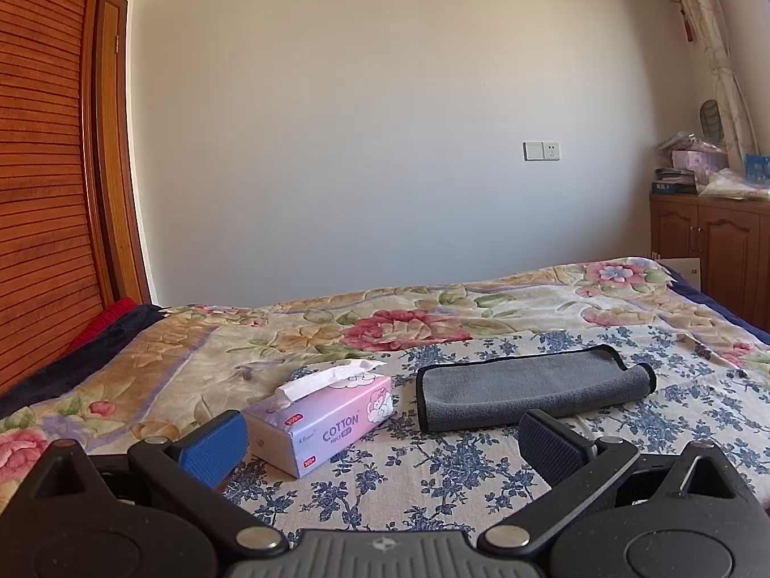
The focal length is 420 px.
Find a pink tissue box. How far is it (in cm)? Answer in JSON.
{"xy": [325, 421], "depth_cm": 41.0}
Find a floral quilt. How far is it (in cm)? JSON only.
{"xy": [381, 320], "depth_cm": 95.9}
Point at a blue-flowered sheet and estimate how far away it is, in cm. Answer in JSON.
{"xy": [437, 467], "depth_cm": 39.2}
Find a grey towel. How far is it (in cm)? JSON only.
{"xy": [528, 385], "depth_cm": 52.1}
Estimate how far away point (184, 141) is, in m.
1.704
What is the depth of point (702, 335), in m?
0.636
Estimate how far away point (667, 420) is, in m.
0.391
